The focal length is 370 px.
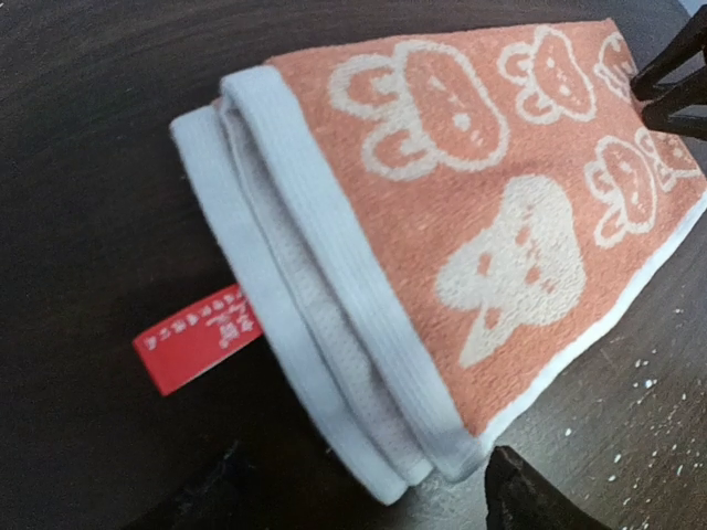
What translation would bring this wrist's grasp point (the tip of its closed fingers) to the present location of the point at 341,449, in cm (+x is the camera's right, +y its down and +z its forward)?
(-0.7, -0.6, 0.1)

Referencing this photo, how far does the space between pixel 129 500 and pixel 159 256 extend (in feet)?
0.25

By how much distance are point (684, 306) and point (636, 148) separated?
0.09 meters

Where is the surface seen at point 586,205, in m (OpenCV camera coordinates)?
(0.084, -0.027, 0.122)

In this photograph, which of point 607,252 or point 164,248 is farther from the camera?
point 607,252

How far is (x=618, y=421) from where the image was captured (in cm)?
13.2

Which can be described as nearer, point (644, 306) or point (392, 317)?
point (392, 317)

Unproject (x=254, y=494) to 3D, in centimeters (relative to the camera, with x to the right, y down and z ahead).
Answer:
(-3.3, 6.5, 9.5)

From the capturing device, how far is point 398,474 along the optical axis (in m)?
0.10

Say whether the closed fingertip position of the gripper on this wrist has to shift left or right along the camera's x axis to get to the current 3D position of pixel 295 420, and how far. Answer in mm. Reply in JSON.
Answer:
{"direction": "left", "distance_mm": 21}

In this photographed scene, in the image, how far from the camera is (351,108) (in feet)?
0.33

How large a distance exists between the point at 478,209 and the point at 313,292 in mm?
55

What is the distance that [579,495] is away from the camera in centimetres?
12.2

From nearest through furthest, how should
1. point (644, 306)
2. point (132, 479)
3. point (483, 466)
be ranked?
point (132, 479) → point (483, 466) → point (644, 306)

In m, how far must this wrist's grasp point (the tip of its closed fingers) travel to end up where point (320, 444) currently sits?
0.02

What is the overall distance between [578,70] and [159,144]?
18.7cm

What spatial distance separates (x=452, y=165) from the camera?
0.11 meters

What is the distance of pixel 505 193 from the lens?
0.361 feet

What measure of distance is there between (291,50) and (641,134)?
18.0cm

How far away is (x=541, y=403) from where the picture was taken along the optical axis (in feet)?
0.40

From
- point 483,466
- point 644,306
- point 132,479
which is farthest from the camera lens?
point 644,306

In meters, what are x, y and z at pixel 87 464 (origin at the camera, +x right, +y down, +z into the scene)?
(-0.086, 0.058, 0.083)

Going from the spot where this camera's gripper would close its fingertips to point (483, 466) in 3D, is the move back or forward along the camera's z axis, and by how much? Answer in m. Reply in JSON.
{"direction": "forward", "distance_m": 0.021}

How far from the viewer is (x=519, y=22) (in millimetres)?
156

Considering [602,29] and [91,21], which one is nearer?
[91,21]

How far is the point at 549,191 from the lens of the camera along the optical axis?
0.380ft

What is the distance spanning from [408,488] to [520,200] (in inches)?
3.95
